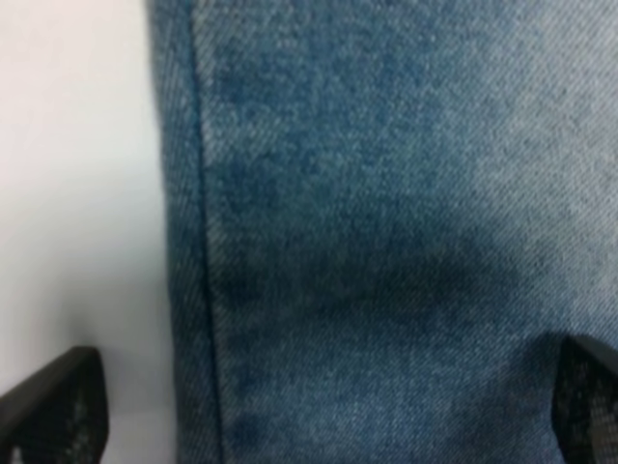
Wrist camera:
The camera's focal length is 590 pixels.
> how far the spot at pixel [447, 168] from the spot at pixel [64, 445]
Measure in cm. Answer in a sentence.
Measured in 3D, the distance from the spot at pixel [447, 168] to the spot at pixel [64, 445] is 7.8 cm.
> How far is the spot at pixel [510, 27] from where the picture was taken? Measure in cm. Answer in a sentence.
Along the camera's viewing axis, the spot at pixel [510, 27] is 9.6 cm out.
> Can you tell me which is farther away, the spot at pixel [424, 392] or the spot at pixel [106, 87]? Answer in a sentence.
From the camera's viewpoint, the farther of the spot at pixel [424, 392] and the spot at pixel [106, 87] is the spot at pixel [424, 392].
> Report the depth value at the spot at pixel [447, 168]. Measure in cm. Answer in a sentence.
By my estimate, the spot at pixel [447, 168] is 10.5 cm from the camera.
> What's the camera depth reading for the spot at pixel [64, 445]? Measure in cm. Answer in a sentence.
From the lens, the spot at pixel [64, 445] is about 9.4 cm away.
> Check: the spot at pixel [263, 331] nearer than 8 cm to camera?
No
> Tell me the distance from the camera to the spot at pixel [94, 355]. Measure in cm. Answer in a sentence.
The depth at the spot at pixel [94, 355] is 10.8 cm.
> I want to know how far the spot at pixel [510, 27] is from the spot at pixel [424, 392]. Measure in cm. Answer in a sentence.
Taking depth into account, the spot at pixel [510, 27] and the spot at pixel [424, 392] are 7.5 cm apart.
